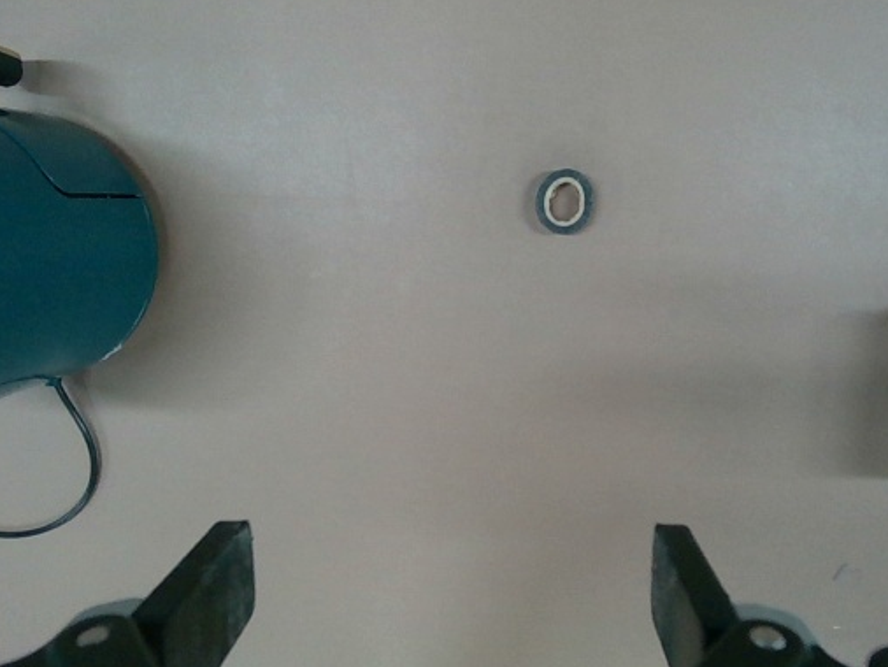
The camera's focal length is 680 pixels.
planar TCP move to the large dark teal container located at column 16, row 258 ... 11.6 inches to the left, 2.8 inches up
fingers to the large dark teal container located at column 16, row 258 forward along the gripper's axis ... 10.7 inches
